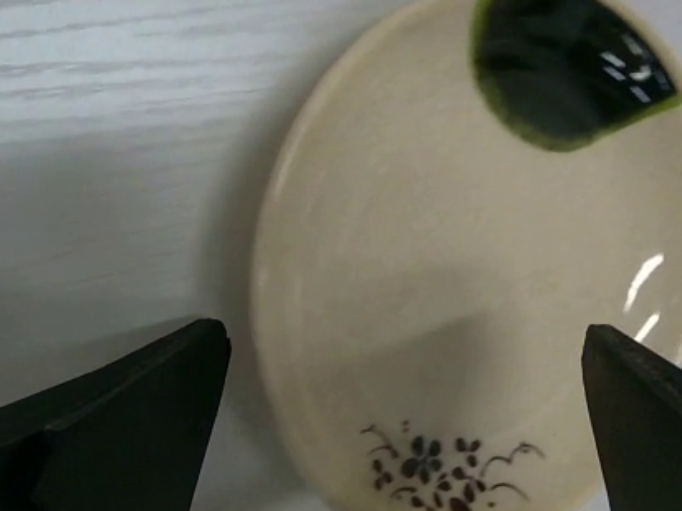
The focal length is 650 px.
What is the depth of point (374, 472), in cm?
16.4
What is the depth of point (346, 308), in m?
0.16
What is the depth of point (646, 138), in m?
0.20
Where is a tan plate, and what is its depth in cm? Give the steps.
Location: (494, 187)
Endpoints: (325, 496), (631, 13)
Span in pixels = √((631 - 325)² + (496 - 13)²) = 572 px
True span ≈ 15.3 cm
Distance = focal length × true span / span in pixels = 650 × 15.3 / 572 = 17.4 cm
